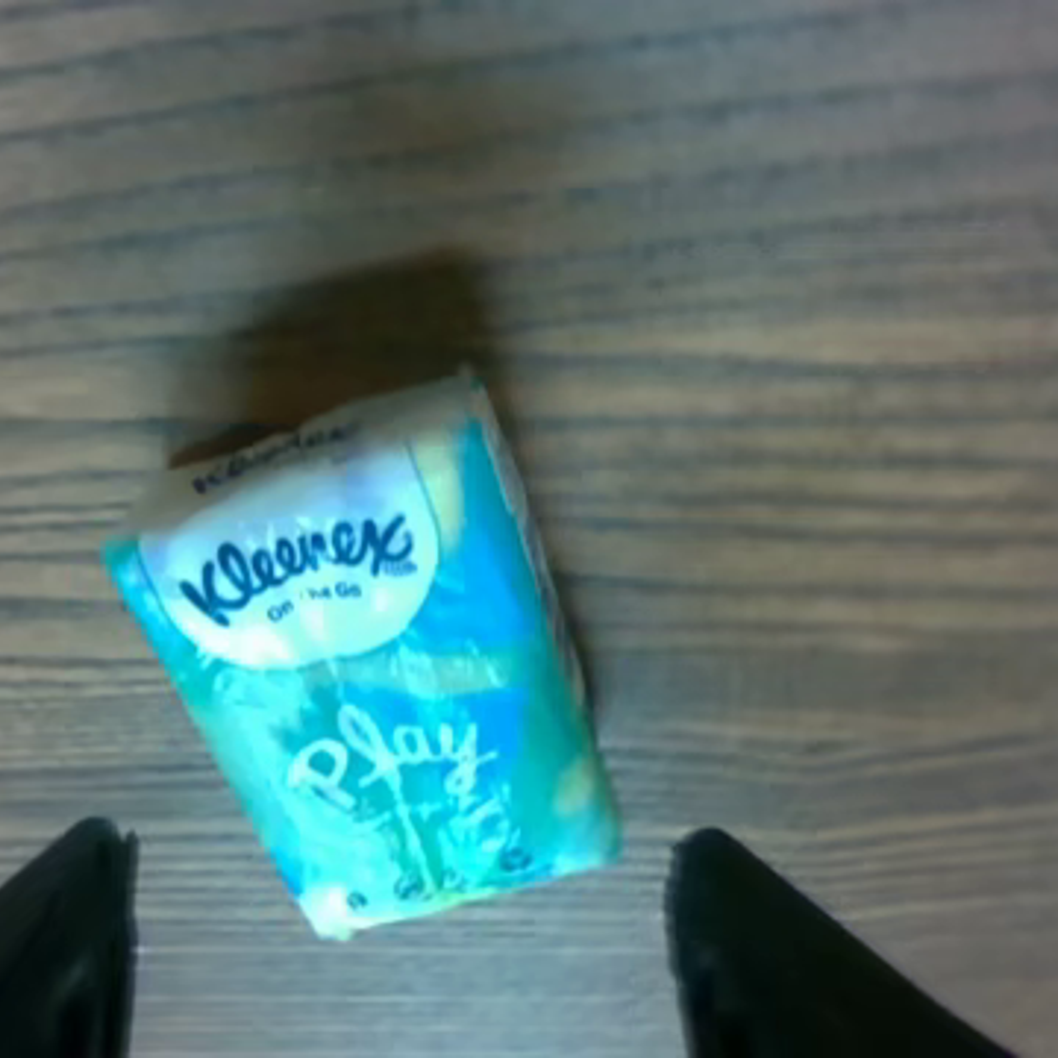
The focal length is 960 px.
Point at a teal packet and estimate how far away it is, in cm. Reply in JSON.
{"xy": [327, 568], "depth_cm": 11.9}
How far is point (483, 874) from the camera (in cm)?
13.6
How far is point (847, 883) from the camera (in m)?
0.18
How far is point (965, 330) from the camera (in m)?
0.14
